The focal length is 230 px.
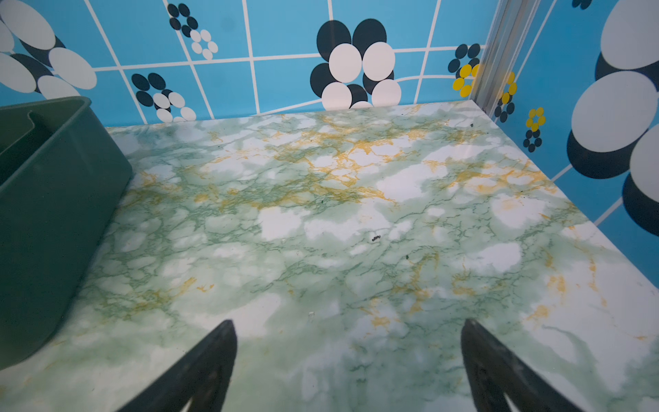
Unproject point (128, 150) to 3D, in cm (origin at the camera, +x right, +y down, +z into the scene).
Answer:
(-31.1, -6.6, 32.6)

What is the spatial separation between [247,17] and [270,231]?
30.9 centimetres

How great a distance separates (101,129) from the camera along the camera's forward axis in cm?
24.1

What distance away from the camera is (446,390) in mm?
141

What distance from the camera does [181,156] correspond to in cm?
31.4

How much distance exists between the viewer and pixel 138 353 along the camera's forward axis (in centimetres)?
16.1

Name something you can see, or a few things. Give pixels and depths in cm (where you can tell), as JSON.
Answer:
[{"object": "bare desk", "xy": [356, 220], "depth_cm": 23.0}, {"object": "tray", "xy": [53, 214]}]

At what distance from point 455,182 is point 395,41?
25.4cm

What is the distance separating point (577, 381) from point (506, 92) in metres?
0.404

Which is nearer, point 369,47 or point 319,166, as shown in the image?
point 319,166

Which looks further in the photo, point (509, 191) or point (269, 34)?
point (269, 34)

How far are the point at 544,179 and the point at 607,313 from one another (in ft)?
0.458

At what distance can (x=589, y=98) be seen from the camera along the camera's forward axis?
0.268 meters

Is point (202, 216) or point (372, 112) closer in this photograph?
point (202, 216)

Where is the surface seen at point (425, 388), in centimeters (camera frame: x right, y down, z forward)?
(4.8, 10.9, 14.2)

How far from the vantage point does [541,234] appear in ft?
0.691

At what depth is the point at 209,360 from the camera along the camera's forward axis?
2.95 inches

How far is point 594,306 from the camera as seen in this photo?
0.168 meters
